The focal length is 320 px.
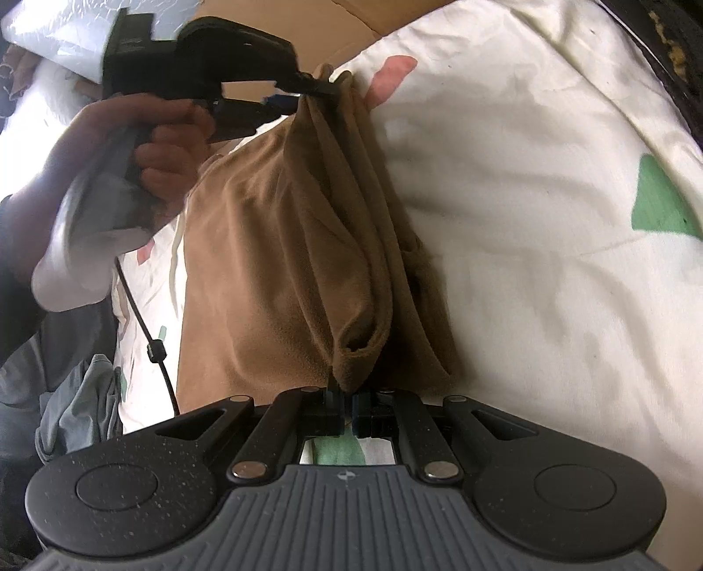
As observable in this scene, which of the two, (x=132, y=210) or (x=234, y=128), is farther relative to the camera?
(x=234, y=128)

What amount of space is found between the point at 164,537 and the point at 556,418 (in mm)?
117

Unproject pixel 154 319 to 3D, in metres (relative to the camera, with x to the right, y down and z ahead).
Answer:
(-0.321, 0.044, 0.475)

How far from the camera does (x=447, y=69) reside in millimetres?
187

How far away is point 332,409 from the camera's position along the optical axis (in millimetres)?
96

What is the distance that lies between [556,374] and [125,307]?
80.3 cm

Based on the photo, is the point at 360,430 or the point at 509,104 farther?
the point at 509,104

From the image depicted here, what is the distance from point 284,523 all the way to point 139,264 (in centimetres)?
67.8

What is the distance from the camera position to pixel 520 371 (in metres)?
0.11

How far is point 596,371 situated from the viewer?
8.4cm

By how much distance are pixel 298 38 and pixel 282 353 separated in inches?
15.38

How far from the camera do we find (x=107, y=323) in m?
0.67

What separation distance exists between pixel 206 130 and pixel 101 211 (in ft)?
0.29

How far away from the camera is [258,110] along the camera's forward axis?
0.734ft

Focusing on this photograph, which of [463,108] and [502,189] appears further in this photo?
[463,108]

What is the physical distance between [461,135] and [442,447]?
0.16m

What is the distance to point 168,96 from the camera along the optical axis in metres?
0.16

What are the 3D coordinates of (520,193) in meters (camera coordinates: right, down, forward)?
(0.077, -0.044, 0.125)

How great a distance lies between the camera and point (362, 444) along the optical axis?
5.55 inches

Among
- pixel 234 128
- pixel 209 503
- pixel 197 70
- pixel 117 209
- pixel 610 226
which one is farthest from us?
pixel 234 128

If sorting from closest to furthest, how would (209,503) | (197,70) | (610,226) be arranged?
1. (209,503)
2. (610,226)
3. (197,70)

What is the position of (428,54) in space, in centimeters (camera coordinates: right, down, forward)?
(6.7, -19.4, 20.6)

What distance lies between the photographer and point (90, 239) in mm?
119
